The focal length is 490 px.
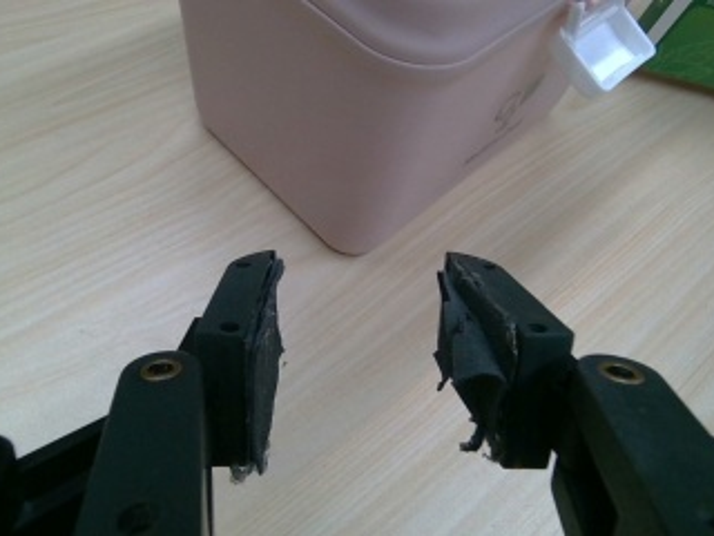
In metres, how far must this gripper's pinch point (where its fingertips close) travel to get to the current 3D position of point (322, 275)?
0.14

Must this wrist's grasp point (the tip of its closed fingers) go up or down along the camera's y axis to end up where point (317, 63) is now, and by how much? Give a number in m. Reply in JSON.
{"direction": "up", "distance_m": 0.083}

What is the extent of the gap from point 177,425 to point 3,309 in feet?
0.70

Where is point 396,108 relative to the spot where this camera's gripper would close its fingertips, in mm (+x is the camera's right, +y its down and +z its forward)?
(13, -63, 56)

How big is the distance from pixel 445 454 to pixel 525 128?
211 millimetres

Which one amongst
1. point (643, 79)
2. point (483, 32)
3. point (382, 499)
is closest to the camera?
point (483, 32)

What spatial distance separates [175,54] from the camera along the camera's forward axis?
12.60 inches

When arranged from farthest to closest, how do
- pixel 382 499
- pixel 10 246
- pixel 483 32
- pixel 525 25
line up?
1. pixel 10 246
2. pixel 382 499
3. pixel 525 25
4. pixel 483 32

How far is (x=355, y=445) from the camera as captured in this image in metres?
0.21

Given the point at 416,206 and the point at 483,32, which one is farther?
the point at 416,206

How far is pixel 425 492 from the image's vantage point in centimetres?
21.1

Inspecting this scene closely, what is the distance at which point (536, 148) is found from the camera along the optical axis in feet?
1.08

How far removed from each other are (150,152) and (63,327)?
113 millimetres

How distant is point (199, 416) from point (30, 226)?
9.35 inches

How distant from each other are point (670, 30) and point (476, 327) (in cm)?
36.9

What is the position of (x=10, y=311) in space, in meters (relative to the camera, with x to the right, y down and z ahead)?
(-0.165, 0.021, 0.216)

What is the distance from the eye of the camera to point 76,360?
211 millimetres

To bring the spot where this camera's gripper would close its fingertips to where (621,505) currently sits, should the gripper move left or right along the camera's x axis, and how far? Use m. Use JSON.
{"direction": "right", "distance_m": 0.030}

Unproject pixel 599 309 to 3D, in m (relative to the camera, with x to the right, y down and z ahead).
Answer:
(0.131, 0.023, 0.274)

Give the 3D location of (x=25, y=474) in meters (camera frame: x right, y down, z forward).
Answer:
(-0.042, 0.026, 0.058)

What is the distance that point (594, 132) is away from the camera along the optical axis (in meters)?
0.35

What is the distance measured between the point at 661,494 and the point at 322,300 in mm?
201

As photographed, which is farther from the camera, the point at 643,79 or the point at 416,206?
the point at 643,79

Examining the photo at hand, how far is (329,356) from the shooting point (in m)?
0.23

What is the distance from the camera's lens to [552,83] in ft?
0.92

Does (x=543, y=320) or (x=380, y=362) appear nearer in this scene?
(x=543, y=320)

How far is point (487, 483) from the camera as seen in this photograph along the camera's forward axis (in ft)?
0.71
